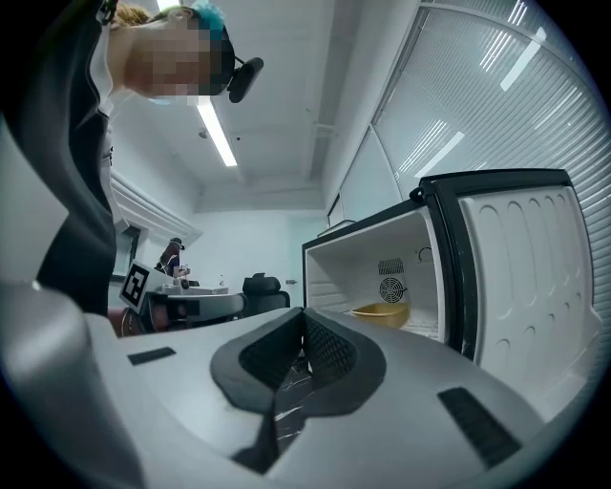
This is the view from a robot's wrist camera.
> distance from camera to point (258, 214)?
3039 mm
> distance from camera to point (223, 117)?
1743 mm
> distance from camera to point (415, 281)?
359 mm
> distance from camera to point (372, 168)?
1197 mm
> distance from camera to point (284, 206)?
3153 mm
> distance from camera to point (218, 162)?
2555 mm
